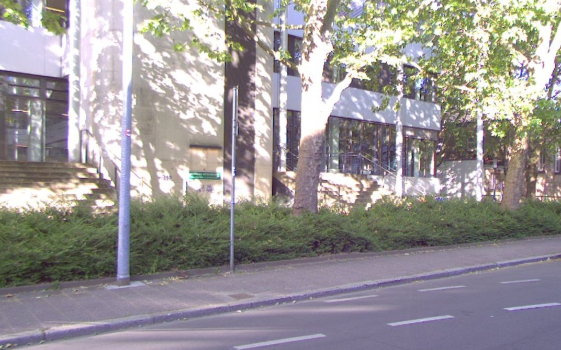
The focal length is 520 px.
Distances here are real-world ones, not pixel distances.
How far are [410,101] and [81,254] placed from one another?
27373mm

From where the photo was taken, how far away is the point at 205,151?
720 inches

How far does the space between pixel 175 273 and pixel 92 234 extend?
57.1 inches

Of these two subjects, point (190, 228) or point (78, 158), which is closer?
point (190, 228)

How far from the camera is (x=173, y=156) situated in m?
17.5

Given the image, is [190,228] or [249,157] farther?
[249,157]

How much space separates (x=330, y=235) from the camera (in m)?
11.0

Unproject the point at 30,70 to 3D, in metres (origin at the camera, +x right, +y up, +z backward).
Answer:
(-9.08, 3.65, -19.44)

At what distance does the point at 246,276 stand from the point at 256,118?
448 inches

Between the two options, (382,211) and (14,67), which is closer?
(382,211)

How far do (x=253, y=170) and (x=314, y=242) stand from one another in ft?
28.2

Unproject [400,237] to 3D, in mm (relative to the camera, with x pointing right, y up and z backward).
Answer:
(2915, -1465, -12434)

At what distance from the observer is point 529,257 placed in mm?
12145

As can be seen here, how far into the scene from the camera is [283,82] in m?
21.6

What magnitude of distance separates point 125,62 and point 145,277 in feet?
10.7

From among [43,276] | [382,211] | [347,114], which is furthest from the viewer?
[347,114]

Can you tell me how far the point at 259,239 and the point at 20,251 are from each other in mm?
4213

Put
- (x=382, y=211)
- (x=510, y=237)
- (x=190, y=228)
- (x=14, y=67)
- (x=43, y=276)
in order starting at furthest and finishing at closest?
(x=14, y=67), (x=510, y=237), (x=382, y=211), (x=190, y=228), (x=43, y=276)

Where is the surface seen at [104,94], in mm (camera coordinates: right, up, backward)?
(-5560, 2459, -16860)

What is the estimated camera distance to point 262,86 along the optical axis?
64.9 ft

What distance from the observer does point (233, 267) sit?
939cm

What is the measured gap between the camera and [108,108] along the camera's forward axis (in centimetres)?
1684

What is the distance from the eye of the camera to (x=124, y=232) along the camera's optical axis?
799cm
